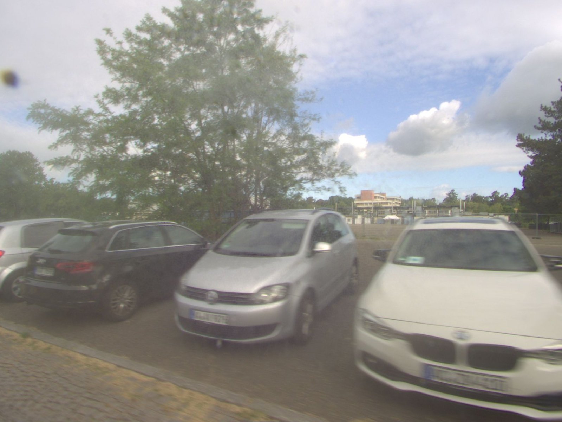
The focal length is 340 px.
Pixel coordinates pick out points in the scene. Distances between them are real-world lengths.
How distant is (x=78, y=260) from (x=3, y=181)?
57020mm

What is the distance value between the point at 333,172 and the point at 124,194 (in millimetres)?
8734

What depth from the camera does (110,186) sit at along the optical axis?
476 inches

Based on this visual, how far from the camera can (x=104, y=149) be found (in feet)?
37.4

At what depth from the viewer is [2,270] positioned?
19.7 feet

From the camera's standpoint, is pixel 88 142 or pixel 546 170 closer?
pixel 88 142

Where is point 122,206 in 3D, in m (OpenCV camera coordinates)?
(-5.12, -0.13, 10.93)

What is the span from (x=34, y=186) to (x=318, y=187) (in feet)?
169

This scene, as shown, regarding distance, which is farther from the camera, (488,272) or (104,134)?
(104,134)

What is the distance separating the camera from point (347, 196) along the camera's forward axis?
16231 millimetres

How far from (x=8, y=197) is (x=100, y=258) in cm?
6304

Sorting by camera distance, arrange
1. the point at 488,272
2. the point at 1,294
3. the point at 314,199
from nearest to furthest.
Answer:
the point at 488,272 < the point at 1,294 < the point at 314,199

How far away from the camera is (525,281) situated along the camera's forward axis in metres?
3.16

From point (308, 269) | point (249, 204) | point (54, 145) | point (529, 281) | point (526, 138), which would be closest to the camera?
point (529, 281)

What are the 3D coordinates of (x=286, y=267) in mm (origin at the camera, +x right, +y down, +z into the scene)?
(59, 645, 4128)

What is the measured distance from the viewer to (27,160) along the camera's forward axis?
5113cm

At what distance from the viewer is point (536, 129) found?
41.6m

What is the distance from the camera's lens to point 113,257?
5019 millimetres

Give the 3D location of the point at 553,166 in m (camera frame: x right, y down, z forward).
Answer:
(30.87, -4.78, 40.16)

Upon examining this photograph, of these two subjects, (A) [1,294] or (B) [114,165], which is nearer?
(A) [1,294]

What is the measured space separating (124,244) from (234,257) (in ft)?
6.64

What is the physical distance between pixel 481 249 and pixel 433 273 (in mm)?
1635

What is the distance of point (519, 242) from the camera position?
3.96 meters
